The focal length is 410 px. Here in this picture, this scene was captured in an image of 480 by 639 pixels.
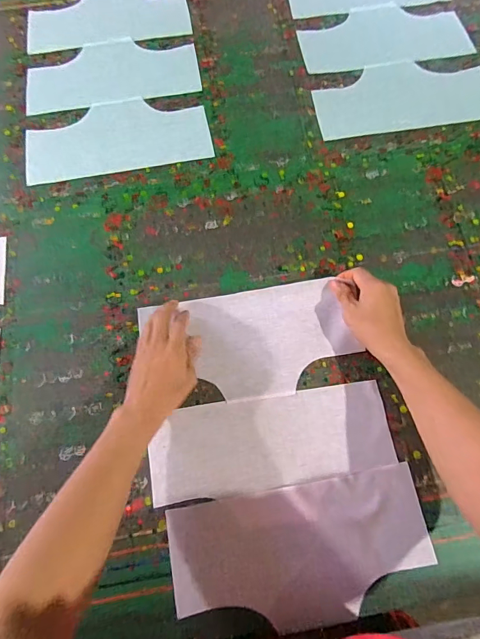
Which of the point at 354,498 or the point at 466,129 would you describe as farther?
the point at 466,129

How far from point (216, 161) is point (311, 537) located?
0.570m

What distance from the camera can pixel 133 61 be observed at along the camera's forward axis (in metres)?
0.763

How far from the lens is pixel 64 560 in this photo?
1.205 ft

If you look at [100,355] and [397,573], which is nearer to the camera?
[397,573]

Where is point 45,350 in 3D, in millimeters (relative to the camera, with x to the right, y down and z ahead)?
(-272, 43, 572)

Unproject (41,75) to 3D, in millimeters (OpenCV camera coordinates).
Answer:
(-369, -455, 758)

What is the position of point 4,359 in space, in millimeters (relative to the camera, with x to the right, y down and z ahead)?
(-326, 55, 566)

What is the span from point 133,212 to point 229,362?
0.289 meters

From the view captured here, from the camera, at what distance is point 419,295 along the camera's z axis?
58.6cm

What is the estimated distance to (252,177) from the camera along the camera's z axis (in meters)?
0.663

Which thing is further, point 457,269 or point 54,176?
point 54,176

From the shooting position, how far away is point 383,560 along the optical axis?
47.8cm

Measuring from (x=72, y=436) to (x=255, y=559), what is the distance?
0.275 meters

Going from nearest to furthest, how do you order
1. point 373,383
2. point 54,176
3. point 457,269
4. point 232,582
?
point 232,582
point 373,383
point 457,269
point 54,176

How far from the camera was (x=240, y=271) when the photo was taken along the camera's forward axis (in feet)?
1.990

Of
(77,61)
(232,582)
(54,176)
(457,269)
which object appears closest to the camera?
(232,582)

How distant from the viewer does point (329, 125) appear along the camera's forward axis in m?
0.696

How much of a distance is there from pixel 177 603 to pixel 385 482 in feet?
0.924

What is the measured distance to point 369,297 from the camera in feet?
1.668

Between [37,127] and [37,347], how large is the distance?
1.349 feet

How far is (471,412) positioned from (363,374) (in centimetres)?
14.5

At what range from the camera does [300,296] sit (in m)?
0.579
